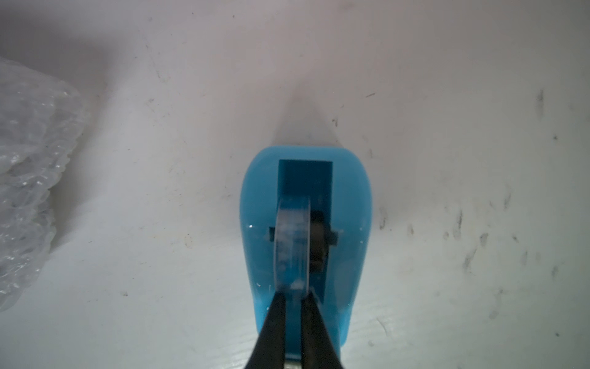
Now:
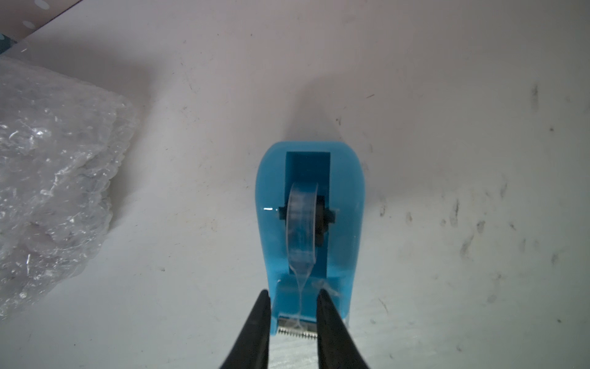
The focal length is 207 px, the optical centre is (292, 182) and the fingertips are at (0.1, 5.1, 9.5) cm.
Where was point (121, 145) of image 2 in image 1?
[64, 145]
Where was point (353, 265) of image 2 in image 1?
[354, 292]
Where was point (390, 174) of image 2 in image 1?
[391, 183]
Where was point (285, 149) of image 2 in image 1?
[277, 157]
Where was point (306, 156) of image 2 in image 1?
[301, 163]
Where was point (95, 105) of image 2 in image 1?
[22, 92]
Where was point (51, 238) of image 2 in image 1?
out of view
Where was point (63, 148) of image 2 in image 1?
out of view
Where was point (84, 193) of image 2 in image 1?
[9, 208]
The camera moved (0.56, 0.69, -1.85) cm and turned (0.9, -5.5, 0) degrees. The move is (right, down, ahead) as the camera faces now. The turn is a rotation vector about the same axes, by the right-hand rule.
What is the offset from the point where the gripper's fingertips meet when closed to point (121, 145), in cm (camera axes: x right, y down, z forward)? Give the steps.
In image 1: (64, 145)
Lens distortion: small
Corrected for the turn = (64, 145) rotated by (-0.9, 5.5, 0) degrees = (104, 152)
Parallax in x = 104 - 121 = -17 px
Pixels from centre = 104 - 292 = -188 px
Depth = (focal length · move right - pixels from centre · move ahead) / parallax = (207 · 0.56 - (-188) · (-1.85)) / (-17) = (115.92 - 347.8) / (-17) = -231.88 / (-17) = 13.6 cm
Right of the camera = (x - centre x) · depth / focal length = (121 - 292) · 13.6 / 207 = -11.2 cm
Down from the camera = (y - centre y) · depth / focal length = (145 - 182) · 13.6 / 207 = -2.4 cm
From the fingertips = (right, down, depth) - fingertips = (-11.2, -2.4, 13.6) - (0.1, 5.1, 9.5) = (-11.3, -7.5, 4.1) cm
If I closed now, would that point be between the fingertips? no
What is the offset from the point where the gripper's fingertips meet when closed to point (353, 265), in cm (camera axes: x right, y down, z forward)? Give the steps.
In image 1: (354, 292)
Lens distortion: small
Corrected for the turn = (354, 292) rotated by (-0.9, 5.5, 0) degrees = (377, 300)
Parallax in y = 300 - 265 = 35 px
Pixels from centre = 300 - 182 = 118 px
Depth = (focal length · move down - pixels from centre · move ahead) / parallax = (207 · 0.69 - 118 · (-1.85)) / 35 = (142.83 - (-218.3)) / 35 = 361.13 / 35 = 10.3 cm
Right of the camera ≈ 3.0 cm
Down from the camera ≈ 3.8 cm
From the fingertips = (right, down, depth) - fingertips = (3.0, 3.8, 10.3) - (0.1, 5.1, 9.5) = (2.9, -1.3, 0.8) cm
If I closed now, would that point be between the fingertips? maybe
